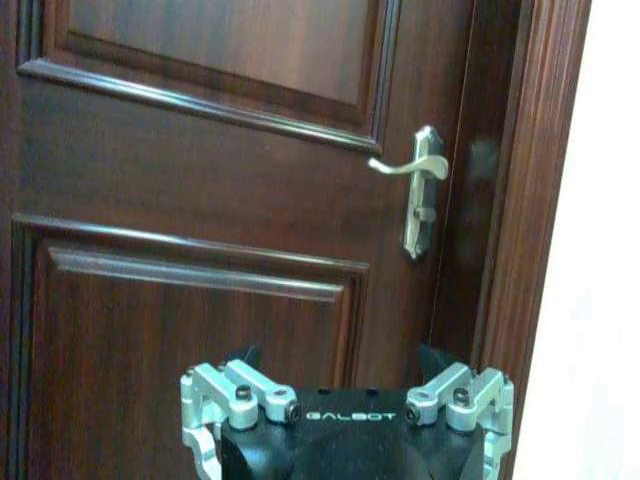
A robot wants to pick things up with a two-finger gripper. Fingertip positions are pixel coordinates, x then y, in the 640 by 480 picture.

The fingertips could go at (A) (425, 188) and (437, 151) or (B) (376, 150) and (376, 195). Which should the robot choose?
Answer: A

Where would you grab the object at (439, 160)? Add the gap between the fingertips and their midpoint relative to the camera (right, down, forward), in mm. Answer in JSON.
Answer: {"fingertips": [[402, 184], [403, 151]], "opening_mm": 34, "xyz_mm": [105, -78, 446]}

